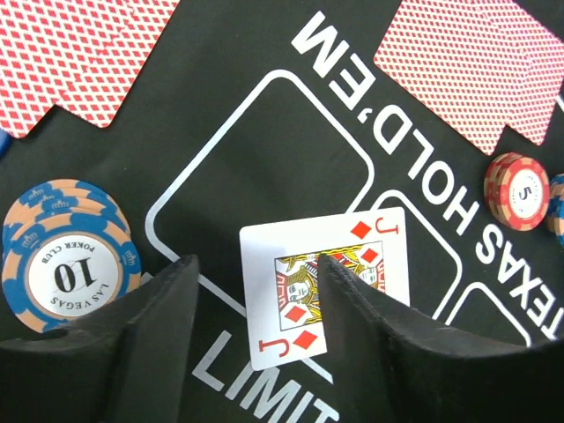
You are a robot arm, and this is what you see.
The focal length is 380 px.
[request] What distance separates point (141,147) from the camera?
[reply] 141 millimeters
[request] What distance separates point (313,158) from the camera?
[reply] 173 millimeters
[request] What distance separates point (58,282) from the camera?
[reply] 113 millimeters
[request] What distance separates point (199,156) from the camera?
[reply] 151 millimeters
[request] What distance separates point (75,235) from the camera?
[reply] 115 millimeters
